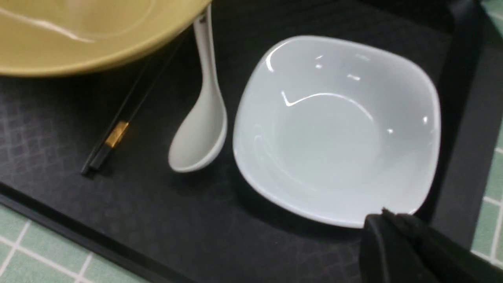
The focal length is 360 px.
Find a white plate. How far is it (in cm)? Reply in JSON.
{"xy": [334, 130], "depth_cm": 26.2}
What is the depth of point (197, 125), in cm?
25.6
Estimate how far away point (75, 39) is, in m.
0.285
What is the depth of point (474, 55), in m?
0.262
